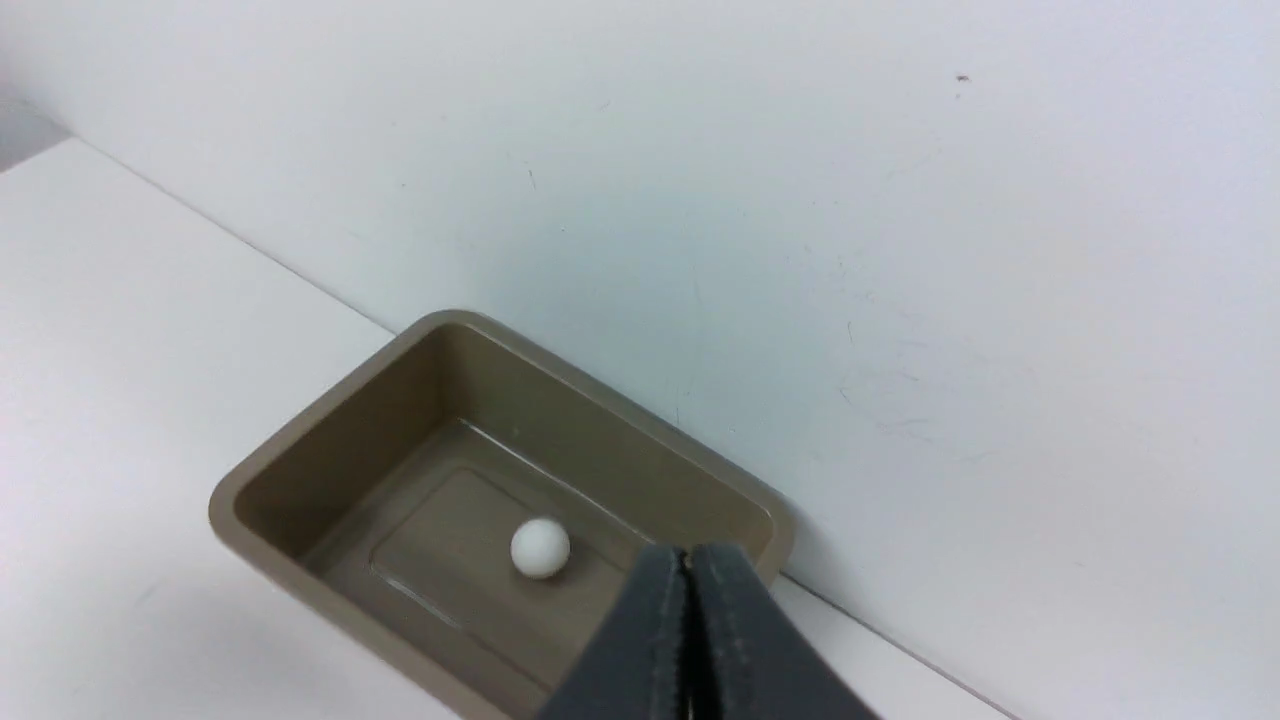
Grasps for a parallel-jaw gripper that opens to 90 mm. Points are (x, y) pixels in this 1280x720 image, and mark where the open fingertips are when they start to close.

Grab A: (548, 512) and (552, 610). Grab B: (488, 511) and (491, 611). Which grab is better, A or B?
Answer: A

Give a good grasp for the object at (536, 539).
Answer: [[495, 552], [579, 566]]

